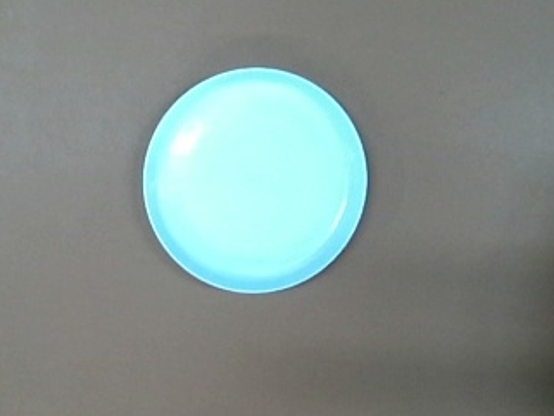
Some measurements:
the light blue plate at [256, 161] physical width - 7.3 in
